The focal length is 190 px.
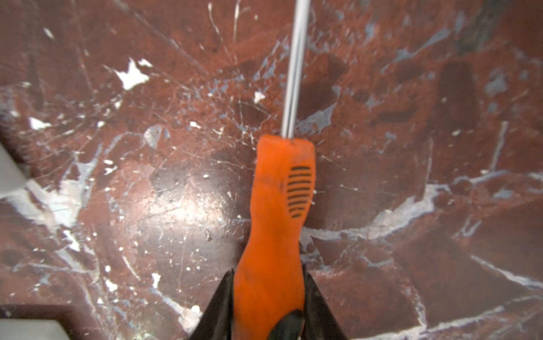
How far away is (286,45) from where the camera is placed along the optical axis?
7.3 centimetres

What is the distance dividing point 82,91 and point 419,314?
20.2 cm

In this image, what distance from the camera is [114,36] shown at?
7.3 centimetres

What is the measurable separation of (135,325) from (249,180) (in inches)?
4.70

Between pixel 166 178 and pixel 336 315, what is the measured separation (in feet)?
0.393

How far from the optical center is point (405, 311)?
0.111 meters

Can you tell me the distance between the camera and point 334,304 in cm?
11.1

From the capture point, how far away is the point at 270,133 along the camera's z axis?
0.271ft

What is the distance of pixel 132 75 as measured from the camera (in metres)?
0.077

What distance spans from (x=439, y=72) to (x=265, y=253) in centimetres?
9.2

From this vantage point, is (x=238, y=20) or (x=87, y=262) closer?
(x=238, y=20)

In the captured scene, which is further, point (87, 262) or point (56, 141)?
point (87, 262)

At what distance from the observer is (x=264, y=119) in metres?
0.081

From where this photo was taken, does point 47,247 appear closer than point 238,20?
No

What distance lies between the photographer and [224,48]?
0.073 meters

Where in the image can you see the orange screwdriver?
(279, 206)

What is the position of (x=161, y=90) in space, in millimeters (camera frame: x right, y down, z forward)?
(-43, -31, 79)

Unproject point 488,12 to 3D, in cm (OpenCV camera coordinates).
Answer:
(7.9, -5.3, 6.8)
